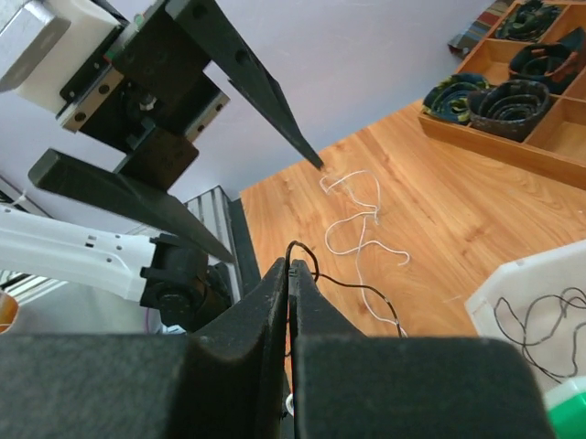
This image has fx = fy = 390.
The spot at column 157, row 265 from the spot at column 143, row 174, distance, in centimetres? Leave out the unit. 21.2
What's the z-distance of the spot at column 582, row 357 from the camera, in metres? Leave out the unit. 0.351
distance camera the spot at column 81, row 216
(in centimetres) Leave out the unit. 75.4
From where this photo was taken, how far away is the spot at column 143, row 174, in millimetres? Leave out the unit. 264
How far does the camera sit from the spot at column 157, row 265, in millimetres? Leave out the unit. 452
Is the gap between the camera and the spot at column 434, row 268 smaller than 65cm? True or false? true
